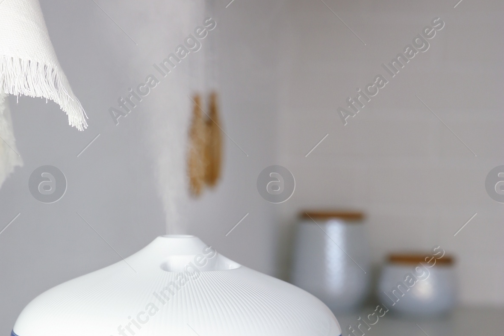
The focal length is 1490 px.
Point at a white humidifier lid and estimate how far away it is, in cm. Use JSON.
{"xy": [177, 306], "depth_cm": 88.4}
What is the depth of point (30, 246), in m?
1.273
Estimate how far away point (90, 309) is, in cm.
89.7
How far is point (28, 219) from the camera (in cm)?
125.9
